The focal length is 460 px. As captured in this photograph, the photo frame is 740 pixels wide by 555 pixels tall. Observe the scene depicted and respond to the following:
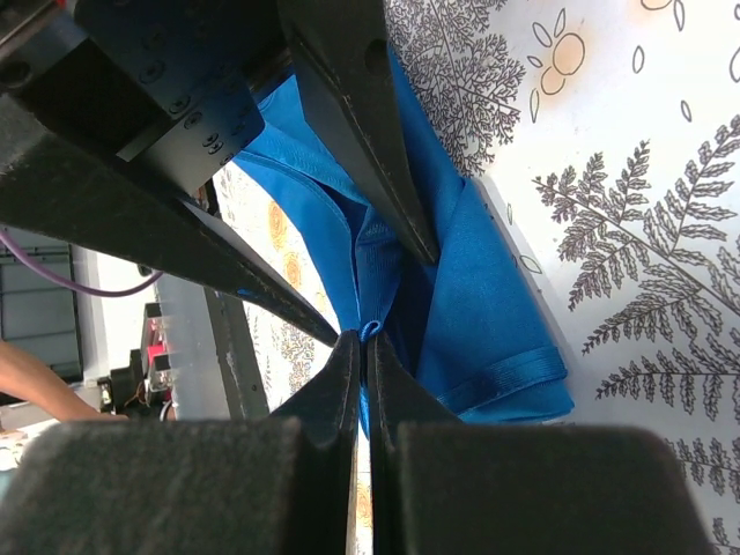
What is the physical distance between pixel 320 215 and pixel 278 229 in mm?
101

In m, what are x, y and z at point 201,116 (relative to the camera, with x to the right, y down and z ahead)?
(-0.048, -0.047, 0.128)

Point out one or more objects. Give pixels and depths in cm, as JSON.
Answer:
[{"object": "napkin", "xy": [480, 279], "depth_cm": 14.3}]

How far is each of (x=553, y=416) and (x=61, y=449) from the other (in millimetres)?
126

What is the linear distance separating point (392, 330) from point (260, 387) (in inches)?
9.74

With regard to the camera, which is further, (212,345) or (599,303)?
(212,345)

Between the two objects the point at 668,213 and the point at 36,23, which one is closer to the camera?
the point at 36,23

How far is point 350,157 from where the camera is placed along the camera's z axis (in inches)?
5.55

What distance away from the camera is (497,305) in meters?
0.14

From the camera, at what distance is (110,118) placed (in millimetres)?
108

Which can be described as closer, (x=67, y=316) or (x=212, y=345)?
(x=212, y=345)

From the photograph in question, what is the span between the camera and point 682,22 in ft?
0.33

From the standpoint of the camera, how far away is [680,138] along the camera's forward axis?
0.10 m

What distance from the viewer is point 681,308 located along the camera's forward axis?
0.11 metres

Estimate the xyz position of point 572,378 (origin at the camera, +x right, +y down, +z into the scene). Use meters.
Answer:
(0.059, 0.028, 0.133)

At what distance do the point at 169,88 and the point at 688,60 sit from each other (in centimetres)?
12.0

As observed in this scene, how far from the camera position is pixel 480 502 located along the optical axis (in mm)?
30

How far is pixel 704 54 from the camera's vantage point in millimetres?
98
